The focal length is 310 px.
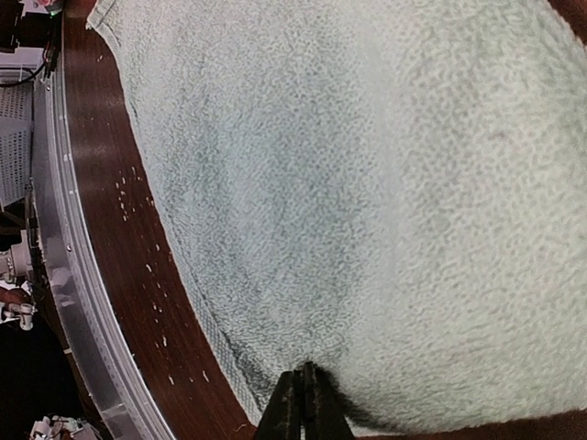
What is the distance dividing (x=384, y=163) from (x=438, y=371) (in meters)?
0.051

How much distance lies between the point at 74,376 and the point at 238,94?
0.986 meters

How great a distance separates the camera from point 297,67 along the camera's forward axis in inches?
3.01

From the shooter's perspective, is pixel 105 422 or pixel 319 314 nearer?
pixel 319 314

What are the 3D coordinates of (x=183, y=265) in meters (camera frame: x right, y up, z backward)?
(-0.049, -0.020, -0.128)

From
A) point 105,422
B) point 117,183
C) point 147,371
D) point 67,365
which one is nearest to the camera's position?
point 117,183

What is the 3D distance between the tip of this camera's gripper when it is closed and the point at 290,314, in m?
0.025

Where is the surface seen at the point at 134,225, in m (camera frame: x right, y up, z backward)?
(-0.097, -0.005, -0.168)

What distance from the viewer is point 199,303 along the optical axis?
123 millimetres

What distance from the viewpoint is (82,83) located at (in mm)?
228

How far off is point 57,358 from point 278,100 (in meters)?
0.997

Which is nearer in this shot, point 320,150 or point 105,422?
point 320,150

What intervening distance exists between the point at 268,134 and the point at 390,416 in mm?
89

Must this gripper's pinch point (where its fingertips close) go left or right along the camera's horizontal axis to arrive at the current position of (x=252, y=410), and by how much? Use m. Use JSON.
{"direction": "left", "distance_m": 0.022}

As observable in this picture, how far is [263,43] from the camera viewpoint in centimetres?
8.1

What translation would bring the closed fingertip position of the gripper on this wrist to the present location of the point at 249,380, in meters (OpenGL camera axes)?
(-0.021, -0.010, -0.020)

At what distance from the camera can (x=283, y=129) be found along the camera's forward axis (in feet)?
0.270

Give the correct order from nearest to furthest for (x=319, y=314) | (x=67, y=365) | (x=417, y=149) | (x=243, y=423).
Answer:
(x=417, y=149)
(x=319, y=314)
(x=243, y=423)
(x=67, y=365)

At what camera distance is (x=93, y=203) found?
0.726 ft

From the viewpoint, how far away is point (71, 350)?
1.778 ft

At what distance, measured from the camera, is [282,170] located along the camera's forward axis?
0.278 ft

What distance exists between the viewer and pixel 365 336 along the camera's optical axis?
3.01 inches

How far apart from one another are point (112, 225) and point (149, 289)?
2.47 inches

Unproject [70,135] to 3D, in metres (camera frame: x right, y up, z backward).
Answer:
(-0.245, 0.089, -0.265)

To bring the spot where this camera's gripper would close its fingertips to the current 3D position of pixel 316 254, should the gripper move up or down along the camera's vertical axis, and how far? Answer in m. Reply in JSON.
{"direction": "up", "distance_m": 0.045}

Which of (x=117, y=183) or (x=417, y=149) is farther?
(x=117, y=183)
